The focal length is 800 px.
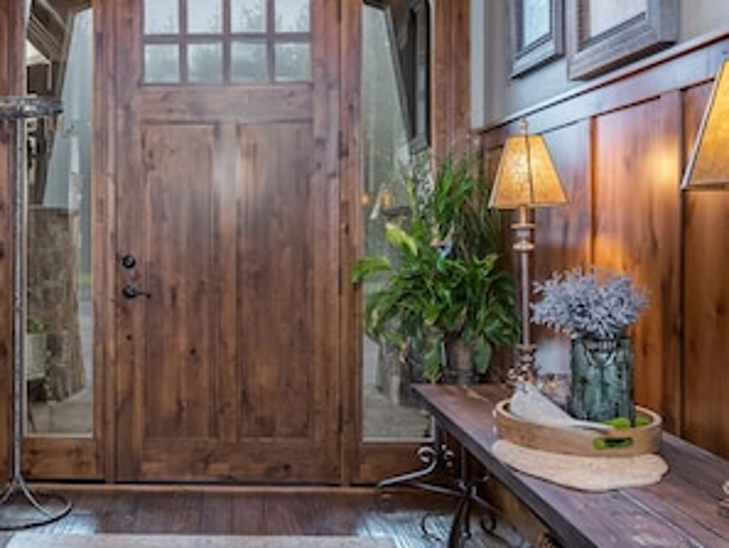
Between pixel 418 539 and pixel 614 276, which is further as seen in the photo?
pixel 418 539

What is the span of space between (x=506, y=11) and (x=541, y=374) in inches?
66.9

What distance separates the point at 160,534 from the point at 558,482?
6.34 ft

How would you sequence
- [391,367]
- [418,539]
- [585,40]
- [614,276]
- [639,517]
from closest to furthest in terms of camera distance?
[639,517] < [614,276] < [585,40] < [418,539] < [391,367]

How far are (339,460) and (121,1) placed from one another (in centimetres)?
244

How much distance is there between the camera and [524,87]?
353 cm

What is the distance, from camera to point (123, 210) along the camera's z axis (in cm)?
370

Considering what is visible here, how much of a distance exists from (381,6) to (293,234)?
1.19 meters

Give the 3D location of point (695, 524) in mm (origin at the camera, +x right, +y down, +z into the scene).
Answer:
(581, 449, 1637)

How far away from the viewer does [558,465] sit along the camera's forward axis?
192 cm

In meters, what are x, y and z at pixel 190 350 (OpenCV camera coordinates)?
(-0.85, 0.36, 3.80)

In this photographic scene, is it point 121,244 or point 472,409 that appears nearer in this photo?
point 472,409

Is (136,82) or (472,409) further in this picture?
(136,82)

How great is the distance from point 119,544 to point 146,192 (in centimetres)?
158

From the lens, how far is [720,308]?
2178 mm

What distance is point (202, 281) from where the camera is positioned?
12.4 ft

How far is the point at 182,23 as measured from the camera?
374cm

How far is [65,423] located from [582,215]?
2.50 m

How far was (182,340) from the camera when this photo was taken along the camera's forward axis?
3.79m

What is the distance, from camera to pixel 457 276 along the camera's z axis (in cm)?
350

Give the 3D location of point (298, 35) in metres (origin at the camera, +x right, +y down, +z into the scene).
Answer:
(-0.33, -1.15, 3.83)

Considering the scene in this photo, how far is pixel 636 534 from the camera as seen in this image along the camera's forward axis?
1.56m

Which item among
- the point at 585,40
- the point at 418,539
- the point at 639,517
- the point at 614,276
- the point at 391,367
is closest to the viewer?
the point at 639,517
